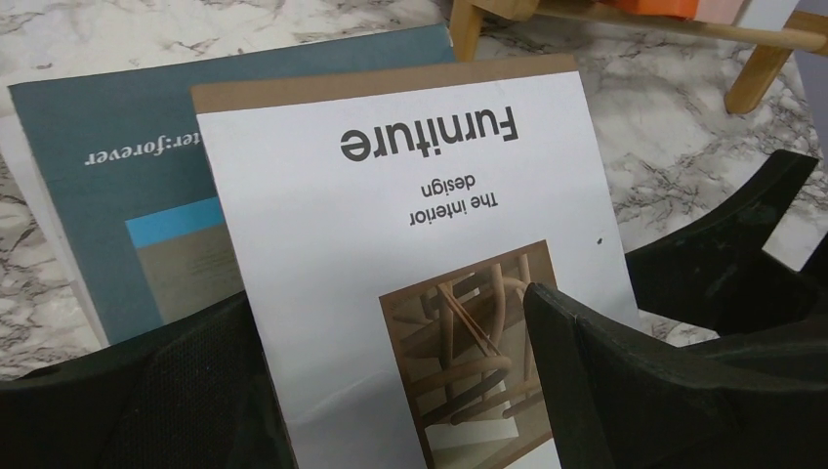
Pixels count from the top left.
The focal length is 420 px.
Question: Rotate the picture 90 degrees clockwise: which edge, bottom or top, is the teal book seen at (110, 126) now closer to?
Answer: top

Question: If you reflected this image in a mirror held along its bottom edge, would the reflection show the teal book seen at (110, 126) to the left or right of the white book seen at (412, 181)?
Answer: left

